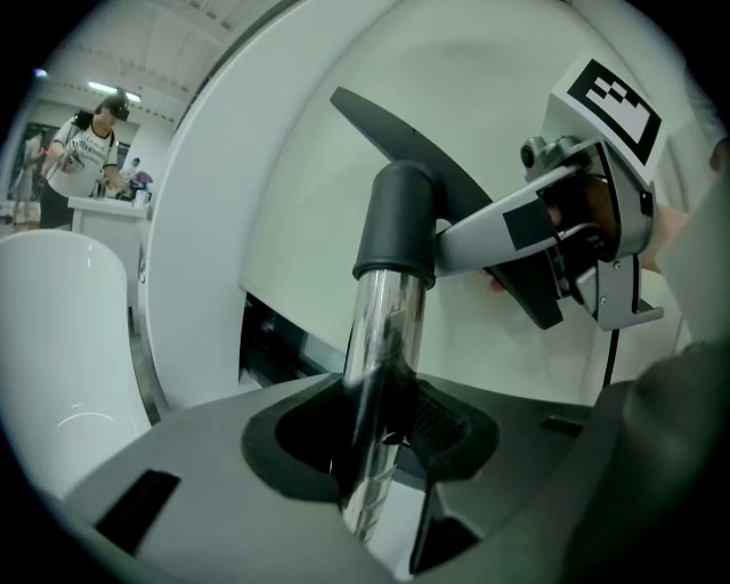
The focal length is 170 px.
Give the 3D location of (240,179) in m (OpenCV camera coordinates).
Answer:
(-0.230, -0.205, 0.239)

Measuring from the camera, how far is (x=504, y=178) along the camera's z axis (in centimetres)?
12.9

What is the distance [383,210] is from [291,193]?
23.5 centimetres

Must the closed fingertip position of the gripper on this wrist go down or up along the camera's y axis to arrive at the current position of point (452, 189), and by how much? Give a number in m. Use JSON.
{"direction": "up", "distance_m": 0.118}

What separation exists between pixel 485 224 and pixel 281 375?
21.90 inches

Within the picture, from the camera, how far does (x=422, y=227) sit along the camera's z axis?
93 mm

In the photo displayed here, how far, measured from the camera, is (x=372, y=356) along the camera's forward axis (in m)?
0.083

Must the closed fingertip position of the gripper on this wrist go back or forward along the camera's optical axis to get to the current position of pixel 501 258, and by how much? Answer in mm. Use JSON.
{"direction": "back", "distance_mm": 39}

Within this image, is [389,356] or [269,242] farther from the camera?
[269,242]

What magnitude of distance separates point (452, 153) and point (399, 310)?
194 millimetres

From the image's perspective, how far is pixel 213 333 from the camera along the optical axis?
0.288 meters

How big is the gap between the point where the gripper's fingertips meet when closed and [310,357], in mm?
517

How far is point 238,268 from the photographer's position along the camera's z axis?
30.2cm

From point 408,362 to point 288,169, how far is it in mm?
349

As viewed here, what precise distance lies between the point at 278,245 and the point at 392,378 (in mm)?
266

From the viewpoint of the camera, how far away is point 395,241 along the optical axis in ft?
0.289

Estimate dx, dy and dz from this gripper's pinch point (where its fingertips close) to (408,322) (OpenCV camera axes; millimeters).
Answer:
(13, -38, -25)

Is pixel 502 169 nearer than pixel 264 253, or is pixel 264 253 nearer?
pixel 502 169

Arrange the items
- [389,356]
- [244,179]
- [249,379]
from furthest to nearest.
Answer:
[249,379] → [244,179] → [389,356]

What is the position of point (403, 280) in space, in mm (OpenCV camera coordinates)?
(19, -6, 88)

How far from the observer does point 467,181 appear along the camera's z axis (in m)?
0.090

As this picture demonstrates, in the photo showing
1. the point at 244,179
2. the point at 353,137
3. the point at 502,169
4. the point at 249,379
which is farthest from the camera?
the point at 249,379

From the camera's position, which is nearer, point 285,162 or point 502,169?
point 502,169

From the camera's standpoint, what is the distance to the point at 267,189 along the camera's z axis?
10.82 inches

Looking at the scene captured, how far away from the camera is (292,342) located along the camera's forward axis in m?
0.573

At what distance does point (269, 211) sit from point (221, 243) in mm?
109

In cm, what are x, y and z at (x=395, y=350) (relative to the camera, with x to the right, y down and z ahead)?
(1.4, 2.9, 8.2)
